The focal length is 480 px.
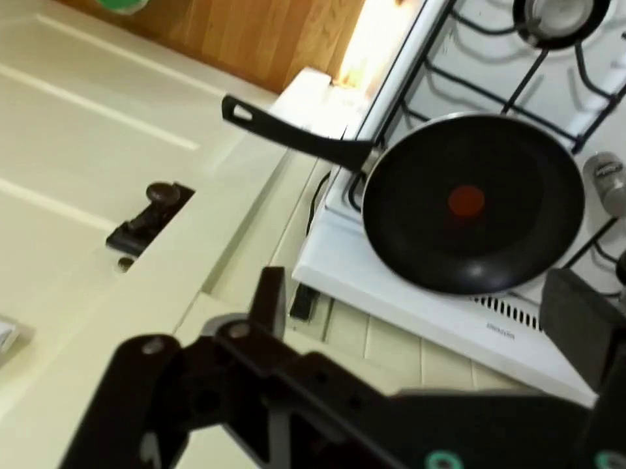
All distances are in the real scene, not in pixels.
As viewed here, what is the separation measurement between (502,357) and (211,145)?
2.575 ft

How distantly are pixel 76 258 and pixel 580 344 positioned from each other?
2.417 ft

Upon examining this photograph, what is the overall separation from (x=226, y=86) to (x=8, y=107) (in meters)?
0.633

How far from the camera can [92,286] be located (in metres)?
0.700

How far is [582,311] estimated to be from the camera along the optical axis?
0.133m

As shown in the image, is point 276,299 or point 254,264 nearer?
point 276,299

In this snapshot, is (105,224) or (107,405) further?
(105,224)

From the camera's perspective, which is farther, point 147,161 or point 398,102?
point 147,161

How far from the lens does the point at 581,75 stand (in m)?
0.563

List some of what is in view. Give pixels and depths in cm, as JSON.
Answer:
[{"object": "spice bottle", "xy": [616, 185], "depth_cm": 53.0}, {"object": "grates", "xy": [615, 98], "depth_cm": 56.9}, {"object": "frying pan", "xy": [487, 221], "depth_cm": 62.1}]

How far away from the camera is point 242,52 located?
1.545 metres

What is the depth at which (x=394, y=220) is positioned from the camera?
63.9 cm

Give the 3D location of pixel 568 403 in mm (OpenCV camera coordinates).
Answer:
(50, 33, 94)

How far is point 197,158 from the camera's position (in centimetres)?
106.1

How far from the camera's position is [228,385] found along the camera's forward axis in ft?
0.374

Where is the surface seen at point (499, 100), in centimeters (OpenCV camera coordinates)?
(23.5, -16.9, 59.9)

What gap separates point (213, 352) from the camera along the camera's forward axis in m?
0.114

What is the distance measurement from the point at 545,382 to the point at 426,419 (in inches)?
26.92
